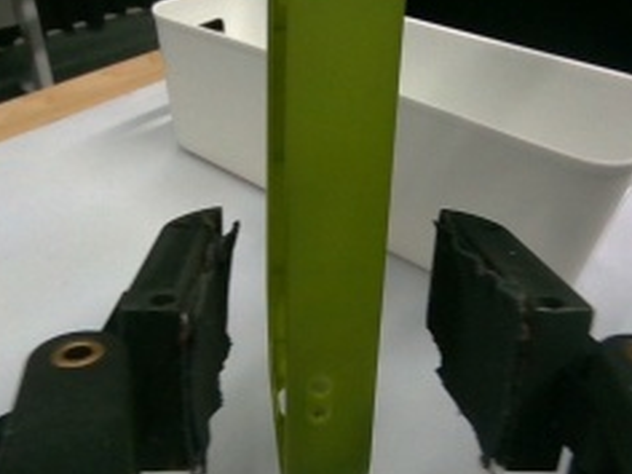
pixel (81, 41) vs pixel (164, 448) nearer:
Pixel (164, 448)
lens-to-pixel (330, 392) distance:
87 millimeters
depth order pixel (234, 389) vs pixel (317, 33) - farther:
Pixel (234, 389)
